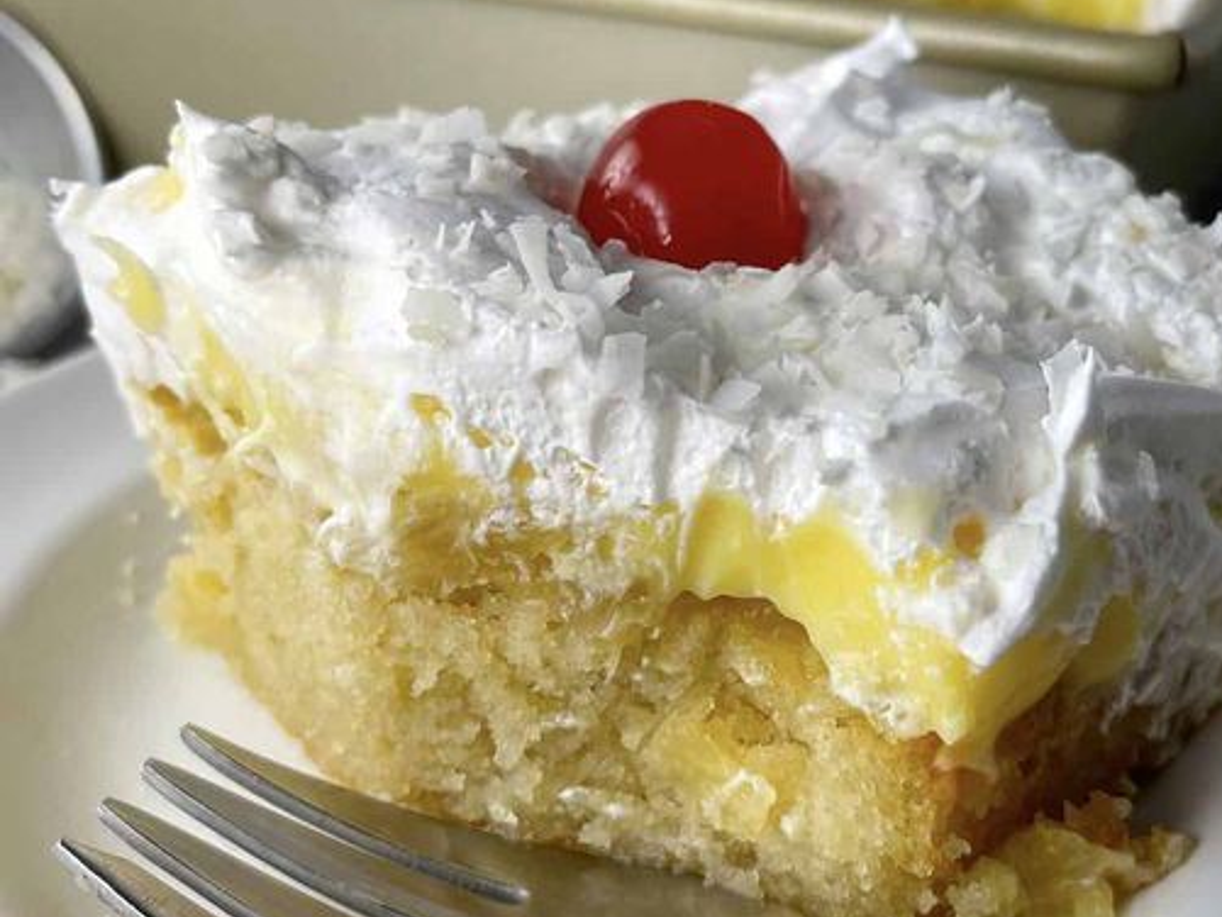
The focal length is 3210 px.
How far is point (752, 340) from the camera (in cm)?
24.9
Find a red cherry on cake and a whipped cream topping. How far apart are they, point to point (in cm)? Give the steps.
Red cherry on cake: at (696, 189), depth ~ 25.9 cm
Whipped cream topping: at (762, 376), depth ~ 24.4 cm
Offset in the image plane ~ 1.6 cm
Depth offset = 25.9 - 24.4 = 1.5 cm
Straight-line distance = sqrt(offset in the image plane**2 + depth offset**2) = sqrt(1.6**2 + 1.5**2) = 2.2 cm
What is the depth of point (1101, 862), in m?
0.246
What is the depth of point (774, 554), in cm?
24.1
